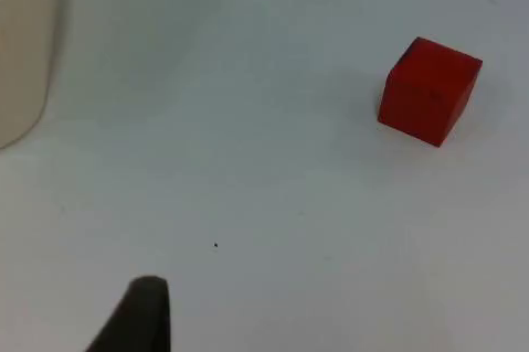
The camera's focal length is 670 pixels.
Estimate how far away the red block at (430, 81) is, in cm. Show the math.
Actual span ~ 6.8 cm
Edges: (408, 134), (445, 47)
Span in the image = sqrt((445 - 408)**2 + (134 - 47)**2) = 95 px
Depth = focal length * actual span / span in the image = 670 * 6.8 / 95 = 48.0 cm
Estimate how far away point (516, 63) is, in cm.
54.6
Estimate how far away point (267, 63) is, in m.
0.561
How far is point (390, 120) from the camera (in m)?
0.505
